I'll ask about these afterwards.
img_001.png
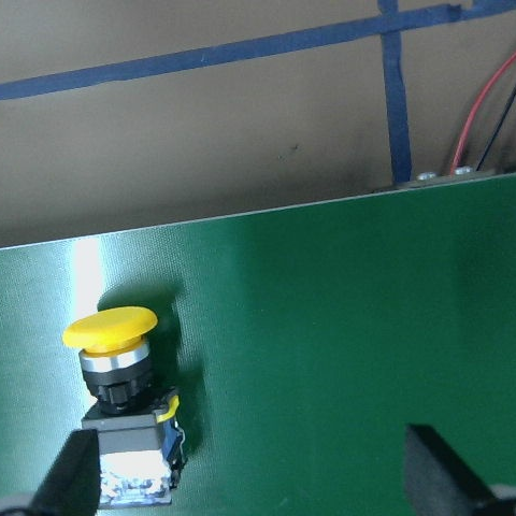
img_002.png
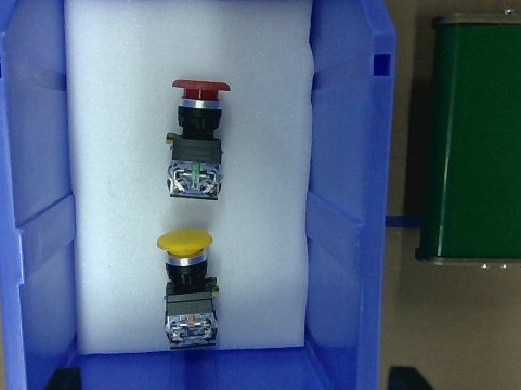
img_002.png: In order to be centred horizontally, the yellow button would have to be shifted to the right.
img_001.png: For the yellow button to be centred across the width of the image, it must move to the right.
